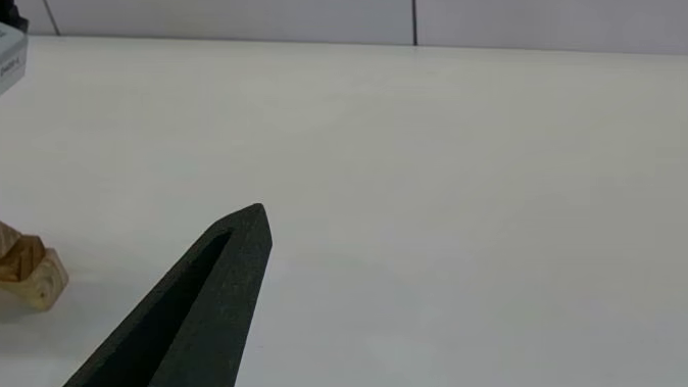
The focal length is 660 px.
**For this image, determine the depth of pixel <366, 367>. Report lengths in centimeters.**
36.8 cm

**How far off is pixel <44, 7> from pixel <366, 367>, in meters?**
0.577 m

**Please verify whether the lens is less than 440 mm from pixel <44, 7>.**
No

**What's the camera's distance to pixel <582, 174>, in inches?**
19.5 in

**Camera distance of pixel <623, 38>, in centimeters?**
63.6 cm

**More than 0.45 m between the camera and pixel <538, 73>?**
Yes

